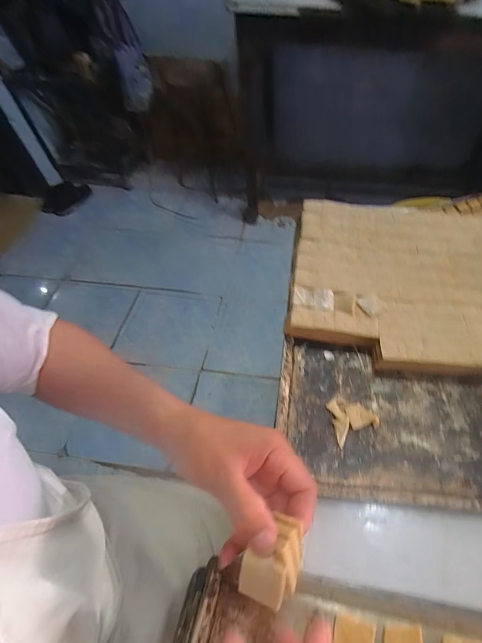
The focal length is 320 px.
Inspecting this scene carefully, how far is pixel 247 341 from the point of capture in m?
1.455

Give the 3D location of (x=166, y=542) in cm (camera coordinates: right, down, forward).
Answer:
(-9.3, 28.9, 39.7)

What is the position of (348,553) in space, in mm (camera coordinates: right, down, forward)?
(107, 229, 276)

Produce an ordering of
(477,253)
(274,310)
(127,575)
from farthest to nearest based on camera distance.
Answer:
(274,310) → (477,253) → (127,575)

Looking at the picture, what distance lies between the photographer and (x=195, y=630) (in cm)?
23.1

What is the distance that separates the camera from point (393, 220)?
53.0 centimetres

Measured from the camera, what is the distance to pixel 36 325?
36.7cm

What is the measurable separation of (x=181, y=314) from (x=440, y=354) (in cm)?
145.7

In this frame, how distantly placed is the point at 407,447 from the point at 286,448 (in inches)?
7.26

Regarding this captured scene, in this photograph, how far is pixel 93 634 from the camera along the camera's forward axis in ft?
0.776

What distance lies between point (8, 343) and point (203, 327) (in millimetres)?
1265

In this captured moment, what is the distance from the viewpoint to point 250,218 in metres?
2.139

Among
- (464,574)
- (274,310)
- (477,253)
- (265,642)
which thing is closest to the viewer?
(265,642)

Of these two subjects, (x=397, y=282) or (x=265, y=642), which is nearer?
(x=265, y=642)

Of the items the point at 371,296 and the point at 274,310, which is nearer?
the point at 371,296

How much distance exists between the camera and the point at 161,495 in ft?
1.511

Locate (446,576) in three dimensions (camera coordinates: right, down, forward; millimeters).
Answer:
(199, 245, 254)

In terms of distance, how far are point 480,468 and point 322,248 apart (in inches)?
14.25

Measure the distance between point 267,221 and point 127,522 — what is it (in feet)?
6.577

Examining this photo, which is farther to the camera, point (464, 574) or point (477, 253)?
point (477, 253)

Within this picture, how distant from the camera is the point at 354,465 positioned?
1.054 feet

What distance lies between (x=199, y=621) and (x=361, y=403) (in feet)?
0.874

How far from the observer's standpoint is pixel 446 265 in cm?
46.0
